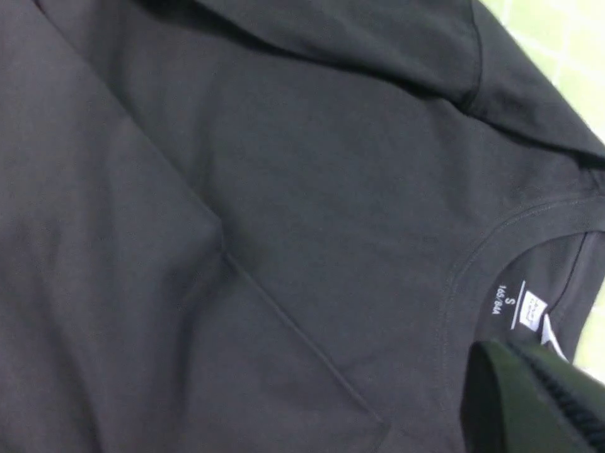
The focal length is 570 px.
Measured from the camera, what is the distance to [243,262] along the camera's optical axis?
0.30 meters

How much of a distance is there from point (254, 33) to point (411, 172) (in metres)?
0.12

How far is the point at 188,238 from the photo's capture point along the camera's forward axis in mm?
296

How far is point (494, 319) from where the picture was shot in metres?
0.34

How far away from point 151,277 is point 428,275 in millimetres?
157

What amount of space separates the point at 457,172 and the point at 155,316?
0.20 m

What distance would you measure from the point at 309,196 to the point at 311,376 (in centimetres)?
9.9

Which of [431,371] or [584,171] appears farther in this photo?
[584,171]

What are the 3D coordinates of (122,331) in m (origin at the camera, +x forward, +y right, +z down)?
(0.272, -0.086, 0.050)

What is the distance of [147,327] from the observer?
27.6 cm

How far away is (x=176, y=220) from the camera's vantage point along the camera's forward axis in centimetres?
29.6

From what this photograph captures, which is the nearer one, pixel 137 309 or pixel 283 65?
pixel 137 309

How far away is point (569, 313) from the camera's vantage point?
357 millimetres

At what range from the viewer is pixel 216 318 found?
11.42 inches

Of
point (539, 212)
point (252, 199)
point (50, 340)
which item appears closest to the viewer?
point (50, 340)

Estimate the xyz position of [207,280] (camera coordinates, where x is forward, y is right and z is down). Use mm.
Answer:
(293, -49, 28)

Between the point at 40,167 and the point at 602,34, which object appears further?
the point at 602,34

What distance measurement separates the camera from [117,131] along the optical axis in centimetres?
29.6

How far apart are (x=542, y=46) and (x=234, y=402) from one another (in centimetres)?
31.3

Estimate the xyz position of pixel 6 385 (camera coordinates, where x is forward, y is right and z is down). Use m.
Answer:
(0.252, -0.131, 0.071)

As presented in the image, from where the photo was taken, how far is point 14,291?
26.3cm

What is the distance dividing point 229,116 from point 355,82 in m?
0.08

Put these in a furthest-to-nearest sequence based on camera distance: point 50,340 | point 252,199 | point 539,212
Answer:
point 539,212 > point 252,199 > point 50,340
